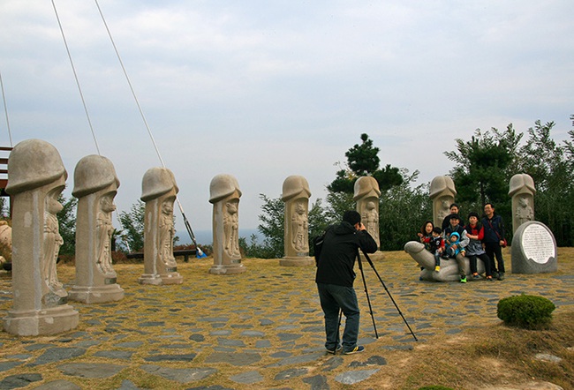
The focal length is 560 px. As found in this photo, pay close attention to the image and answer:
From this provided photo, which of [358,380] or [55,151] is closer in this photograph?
[358,380]

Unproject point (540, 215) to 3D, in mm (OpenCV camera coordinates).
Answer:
(10332, 848, 22938)

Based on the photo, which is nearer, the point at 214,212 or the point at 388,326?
the point at 388,326

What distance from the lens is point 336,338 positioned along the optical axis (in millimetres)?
6887

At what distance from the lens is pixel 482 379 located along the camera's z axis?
234 inches

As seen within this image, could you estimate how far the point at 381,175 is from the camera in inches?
967

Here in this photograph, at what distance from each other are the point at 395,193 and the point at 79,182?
18053mm

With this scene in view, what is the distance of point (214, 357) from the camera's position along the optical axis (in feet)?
23.5

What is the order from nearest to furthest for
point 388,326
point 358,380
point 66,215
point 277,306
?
1. point 358,380
2. point 388,326
3. point 277,306
4. point 66,215

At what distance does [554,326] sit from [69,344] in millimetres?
6380

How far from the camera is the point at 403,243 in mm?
24766

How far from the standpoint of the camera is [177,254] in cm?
2002

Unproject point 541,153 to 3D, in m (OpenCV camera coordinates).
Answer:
(11.98, -1.97, 26.41)

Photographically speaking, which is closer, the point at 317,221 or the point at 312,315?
the point at 312,315

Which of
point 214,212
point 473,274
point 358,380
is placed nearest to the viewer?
point 358,380

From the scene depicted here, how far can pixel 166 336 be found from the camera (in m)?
8.30

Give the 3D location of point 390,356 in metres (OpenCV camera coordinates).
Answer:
(1.18, 1.83, 6.36)

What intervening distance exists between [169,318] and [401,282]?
19.6ft

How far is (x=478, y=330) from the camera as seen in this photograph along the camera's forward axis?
726cm

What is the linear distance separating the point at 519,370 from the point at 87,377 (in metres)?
4.80

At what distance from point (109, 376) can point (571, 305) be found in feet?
24.0

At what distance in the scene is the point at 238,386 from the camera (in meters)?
5.96

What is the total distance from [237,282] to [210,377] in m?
7.99
